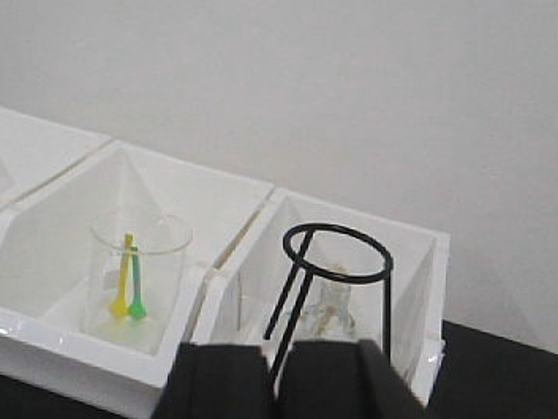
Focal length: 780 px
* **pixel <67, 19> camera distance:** 74.7 centimeters
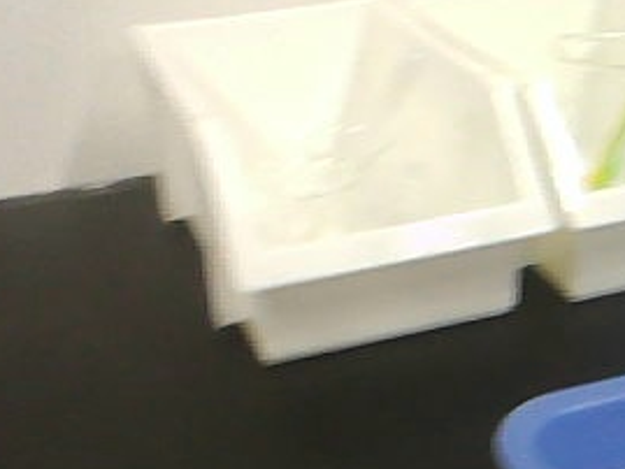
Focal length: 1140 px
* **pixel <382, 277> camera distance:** 52.9 centimeters
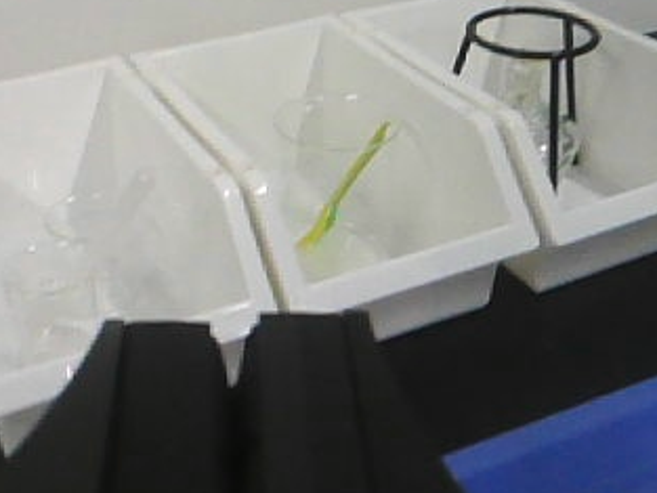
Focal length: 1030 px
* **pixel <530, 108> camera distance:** 65.2 centimeters
